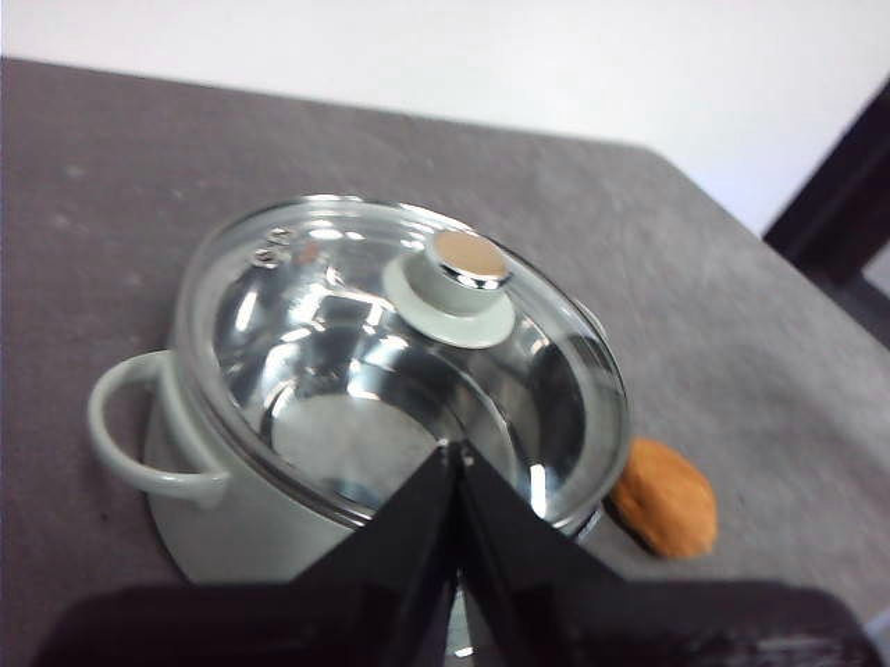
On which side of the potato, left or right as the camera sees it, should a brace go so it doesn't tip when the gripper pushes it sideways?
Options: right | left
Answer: right
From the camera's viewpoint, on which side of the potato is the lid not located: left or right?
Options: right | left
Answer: right
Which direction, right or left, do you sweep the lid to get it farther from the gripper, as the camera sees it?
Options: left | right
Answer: left
